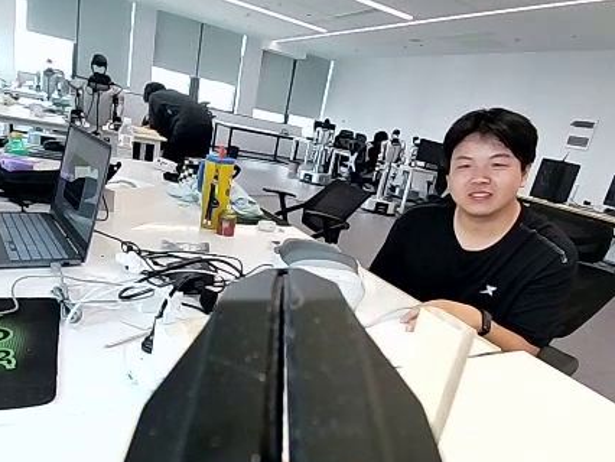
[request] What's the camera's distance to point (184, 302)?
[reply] 762mm
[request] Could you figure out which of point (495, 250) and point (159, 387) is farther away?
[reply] Point (495, 250)
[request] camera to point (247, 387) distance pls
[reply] 62mm
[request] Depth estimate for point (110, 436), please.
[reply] 431mm
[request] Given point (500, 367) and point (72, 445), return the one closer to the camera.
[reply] Point (72, 445)
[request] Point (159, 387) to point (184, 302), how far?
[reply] 731mm
